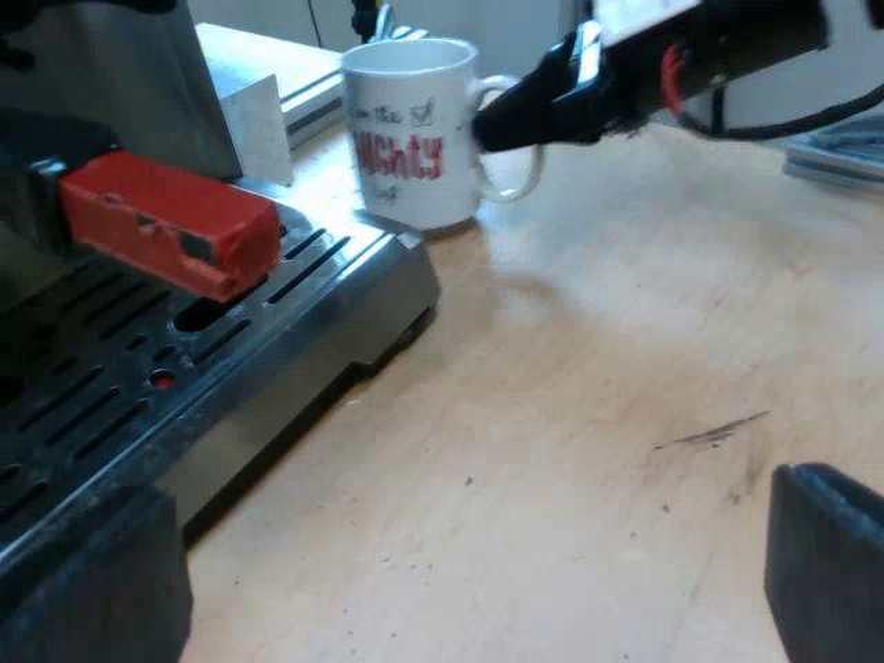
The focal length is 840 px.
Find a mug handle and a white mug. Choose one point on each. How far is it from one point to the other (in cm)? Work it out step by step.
Mug handle: at (479, 89), depth: about 50.4 cm
White mug: at (412, 93), depth: about 47.5 cm
Difference in the image plane: about 4.1 cm
Depth difference = 50.4 - 47.5 = 2.9 cm
Distance = sqrt(difference in the image plane^2 + depth difference^2) = sqrt(4.1^2 + 2.9^2) = 5.0 cm
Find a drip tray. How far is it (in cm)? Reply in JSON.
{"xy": [136, 380], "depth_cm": 34.2}
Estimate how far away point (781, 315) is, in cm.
46.0
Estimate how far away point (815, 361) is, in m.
0.429
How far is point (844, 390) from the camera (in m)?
0.412
